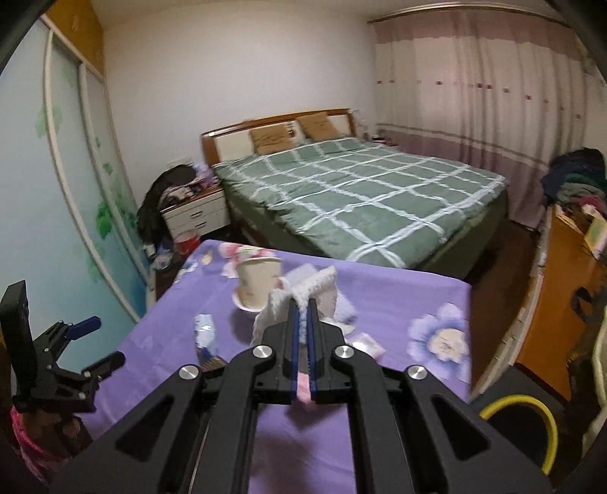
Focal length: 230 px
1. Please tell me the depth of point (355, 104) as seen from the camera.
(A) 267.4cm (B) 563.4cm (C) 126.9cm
A
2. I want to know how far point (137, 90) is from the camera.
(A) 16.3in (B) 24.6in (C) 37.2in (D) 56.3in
D
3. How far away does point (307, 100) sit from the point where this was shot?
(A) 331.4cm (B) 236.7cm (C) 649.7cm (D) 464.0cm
B
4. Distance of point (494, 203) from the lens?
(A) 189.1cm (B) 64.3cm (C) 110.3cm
C
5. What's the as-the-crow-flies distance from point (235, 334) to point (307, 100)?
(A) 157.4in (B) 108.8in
B
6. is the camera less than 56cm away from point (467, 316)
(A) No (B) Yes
B
